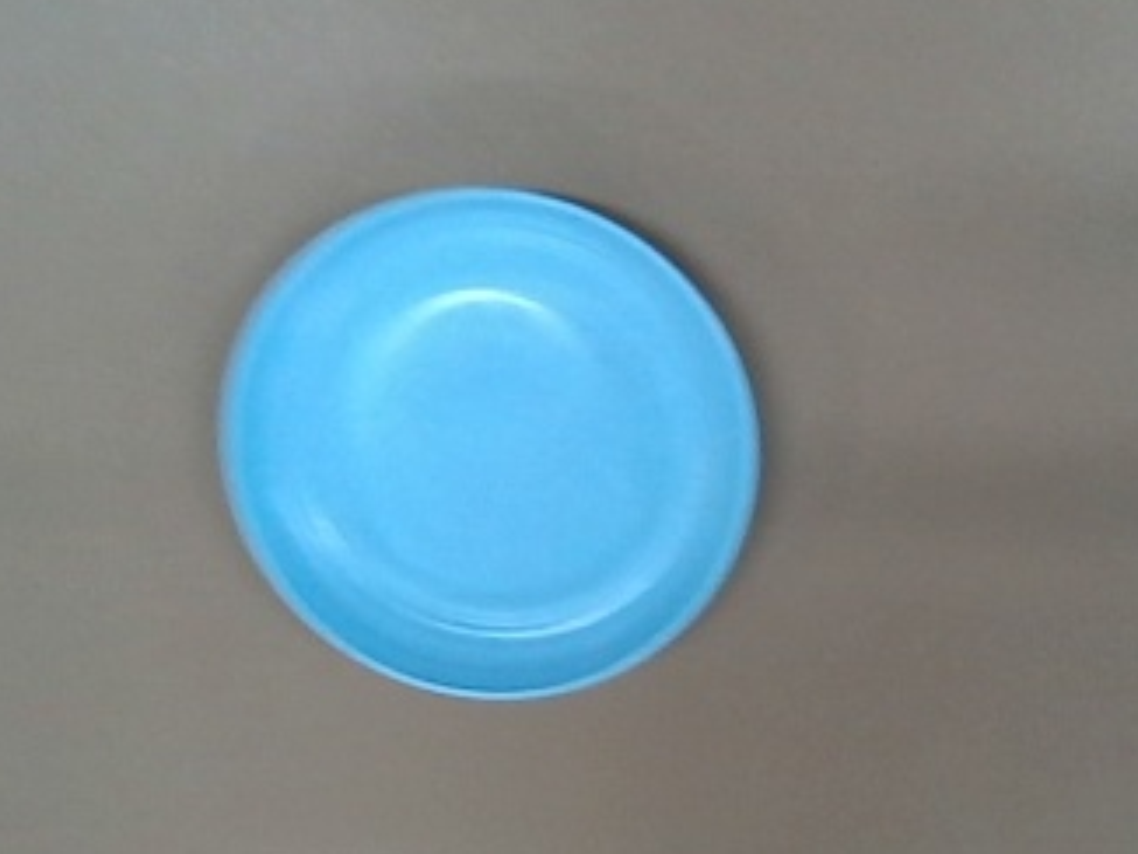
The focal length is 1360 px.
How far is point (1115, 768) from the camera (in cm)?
58.6
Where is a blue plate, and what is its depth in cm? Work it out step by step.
Location: (491, 439)
Edges: (218, 442), (761, 442)
Size in pixels = 761 - 218 = 543 px
Real size: about 20.5 cm
Distance from the camera = focal length * real size / size in pixels = 1360 * 20.5 / 543 = 51.3 cm
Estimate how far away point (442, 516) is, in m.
0.543
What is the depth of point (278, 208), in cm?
51.1
